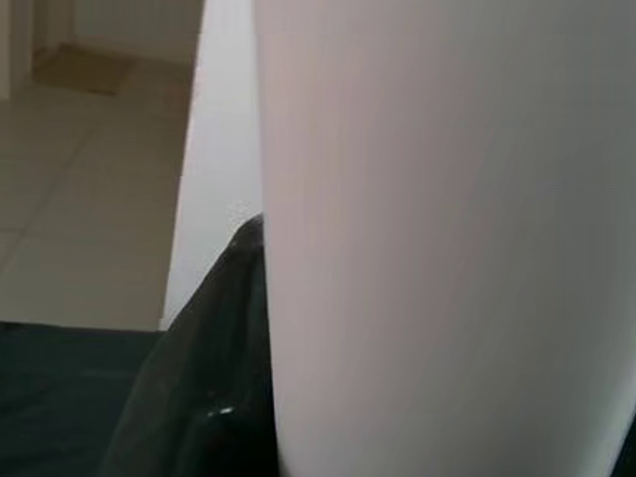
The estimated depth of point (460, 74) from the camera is 5 centimetres.
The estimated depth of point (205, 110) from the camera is 46 centimetres.
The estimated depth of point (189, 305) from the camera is 7 centimetres.
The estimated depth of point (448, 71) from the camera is 5 centimetres.
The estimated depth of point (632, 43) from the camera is 5 centimetres.
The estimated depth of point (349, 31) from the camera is 5 centimetres.
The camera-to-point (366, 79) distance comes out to 5 centimetres.
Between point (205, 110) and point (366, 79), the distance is 43 centimetres.
